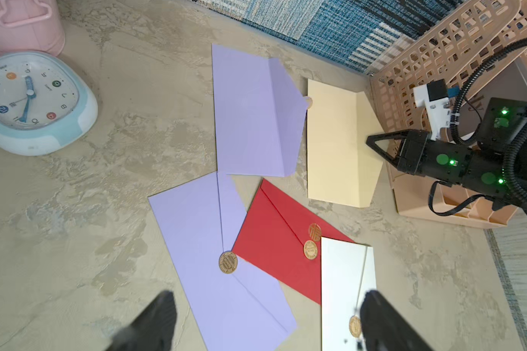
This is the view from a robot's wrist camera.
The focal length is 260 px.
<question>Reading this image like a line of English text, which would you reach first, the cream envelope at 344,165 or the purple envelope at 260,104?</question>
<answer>The purple envelope</answer>
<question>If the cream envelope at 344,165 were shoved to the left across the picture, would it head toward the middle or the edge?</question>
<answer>The middle</answer>
